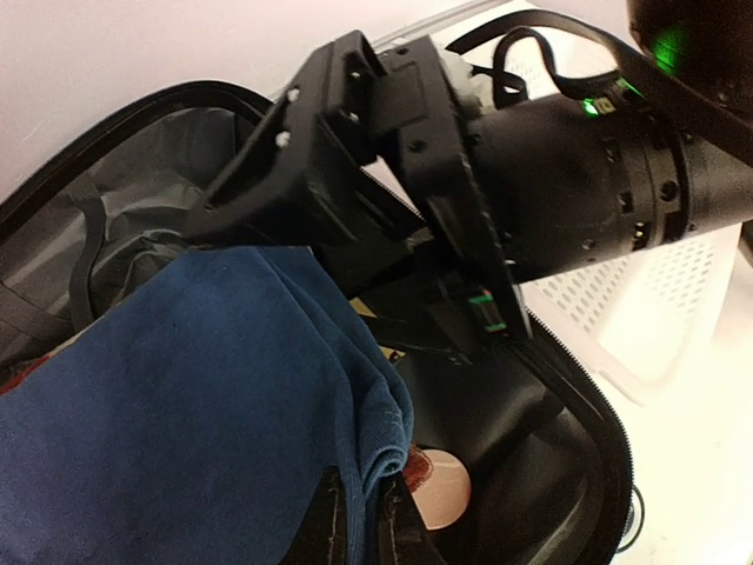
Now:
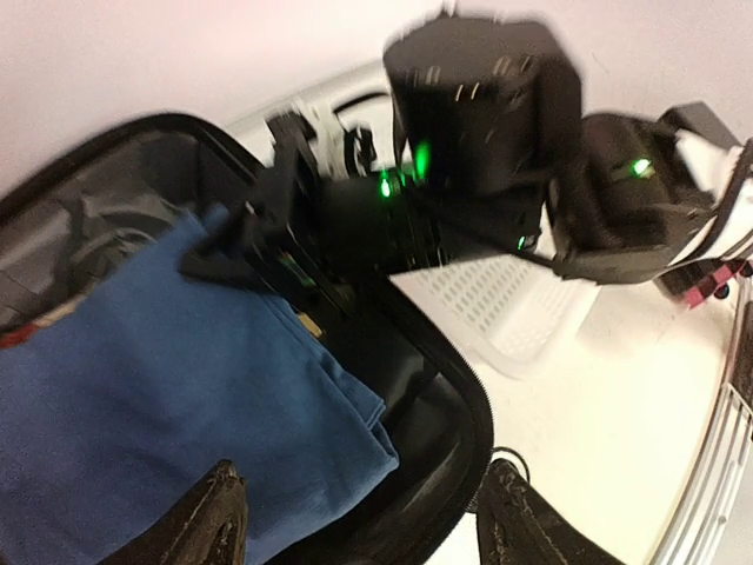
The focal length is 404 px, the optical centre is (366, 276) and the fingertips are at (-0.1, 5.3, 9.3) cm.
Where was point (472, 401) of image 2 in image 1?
[606, 443]
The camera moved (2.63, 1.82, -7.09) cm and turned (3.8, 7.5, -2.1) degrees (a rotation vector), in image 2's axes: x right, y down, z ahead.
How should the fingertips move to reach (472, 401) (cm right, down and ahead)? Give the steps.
Match in image 1: (606, 443)
Lens distortion: too large to triangulate
Depth ≈ 24.3 cm
Right of the camera ≈ 6.7 cm
Down from the camera ≈ 8.0 cm
From the fingertips = (right, down, depth) - fingertips = (6.7, 8.0, 24.3) - (-0.1, 5.3, 9.3) = (6.8, 2.7, 15.0) cm
Would closing now pinch that exact spot? no
